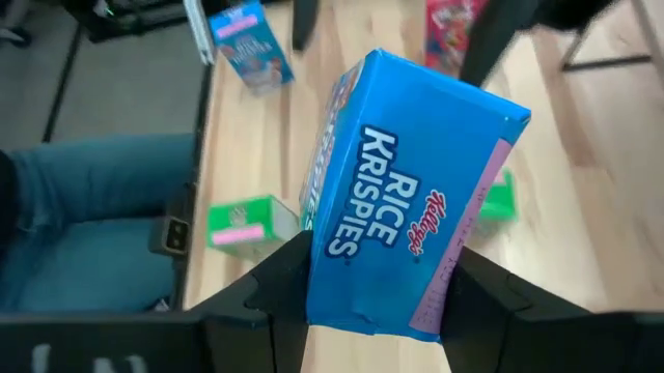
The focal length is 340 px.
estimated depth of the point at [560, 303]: 6.2 centimetres.
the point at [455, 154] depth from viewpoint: 7.8 centimetres.
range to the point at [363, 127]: 8.0 centimetres.
